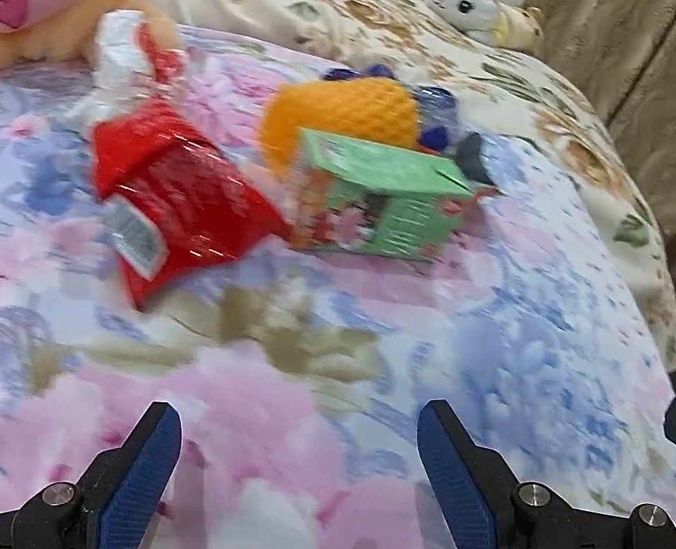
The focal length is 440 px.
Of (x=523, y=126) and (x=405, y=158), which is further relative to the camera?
(x=523, y=126)

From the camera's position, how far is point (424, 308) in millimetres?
209

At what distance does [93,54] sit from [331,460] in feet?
0.939

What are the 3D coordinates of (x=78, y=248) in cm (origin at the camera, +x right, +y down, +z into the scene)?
(-10.4, -1.1, 15.7)

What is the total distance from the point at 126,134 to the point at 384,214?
12.0 centimetres

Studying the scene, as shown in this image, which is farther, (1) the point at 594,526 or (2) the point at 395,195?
(2) the point at 395,195

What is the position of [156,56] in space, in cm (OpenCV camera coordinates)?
(-8.6, -10.9, 18.6)

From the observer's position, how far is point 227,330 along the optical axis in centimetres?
15.9

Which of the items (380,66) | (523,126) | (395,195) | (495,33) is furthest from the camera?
(495,33)

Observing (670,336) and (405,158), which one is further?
(670,336)

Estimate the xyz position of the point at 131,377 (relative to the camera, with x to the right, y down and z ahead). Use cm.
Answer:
(-6.8, 3.4, 13.2)

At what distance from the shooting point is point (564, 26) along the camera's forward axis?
1.214 m

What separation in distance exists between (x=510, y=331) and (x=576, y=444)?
70 mm

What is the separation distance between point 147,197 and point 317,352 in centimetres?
8.6

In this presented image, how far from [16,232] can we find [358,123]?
16.9cm

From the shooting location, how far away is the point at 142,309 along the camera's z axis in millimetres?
150

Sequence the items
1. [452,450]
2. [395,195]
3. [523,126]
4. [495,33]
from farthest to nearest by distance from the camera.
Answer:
[495,33] > [523,126] > [395,195] > [452,450]

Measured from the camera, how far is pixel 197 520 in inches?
4.34

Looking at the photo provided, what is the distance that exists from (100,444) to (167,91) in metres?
0.159

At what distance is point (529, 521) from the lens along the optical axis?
6.7 centimetres

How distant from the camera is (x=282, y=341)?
16.6 centimetres

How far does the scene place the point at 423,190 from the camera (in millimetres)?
197

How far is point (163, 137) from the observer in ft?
0.464
